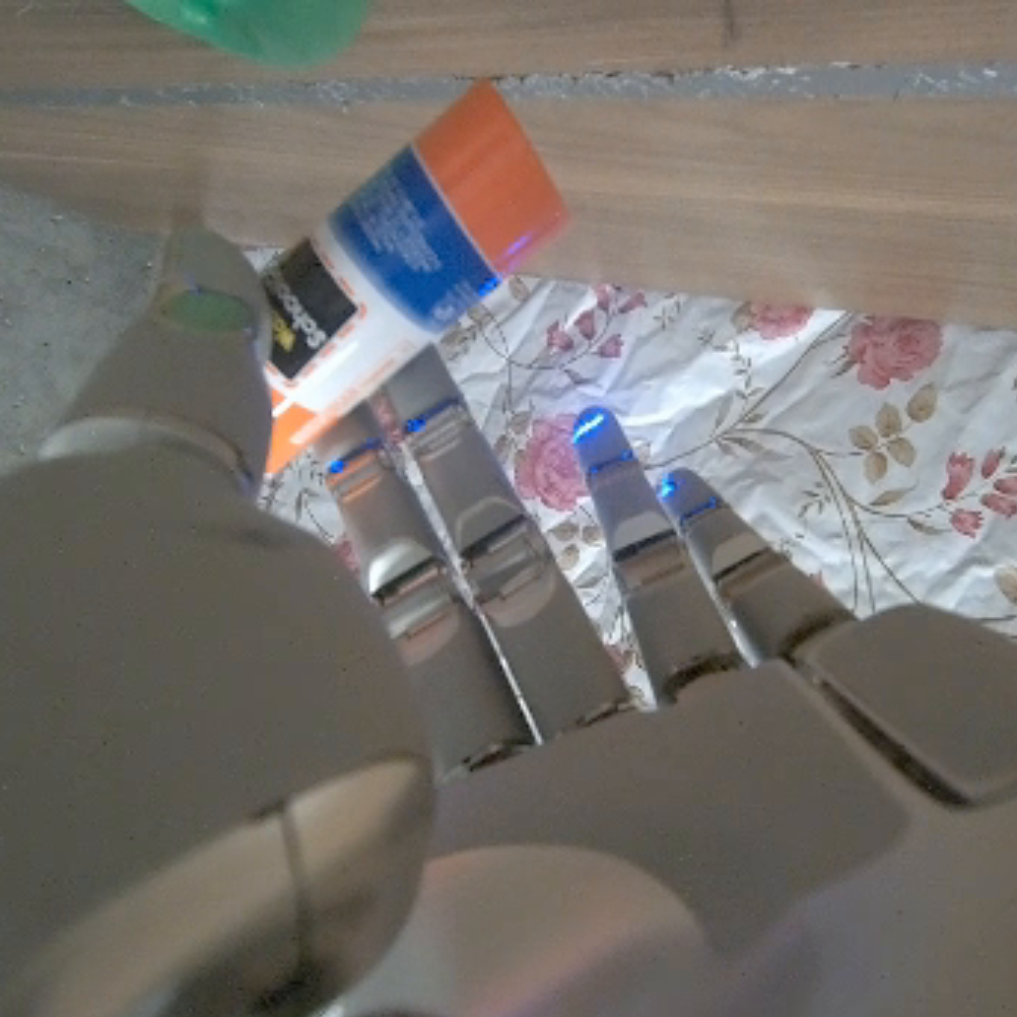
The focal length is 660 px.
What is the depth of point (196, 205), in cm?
58.1
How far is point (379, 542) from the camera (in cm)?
12.6
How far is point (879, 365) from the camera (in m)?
0.478
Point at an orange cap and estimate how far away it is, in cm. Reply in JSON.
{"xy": [483, 161], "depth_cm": 10.8}
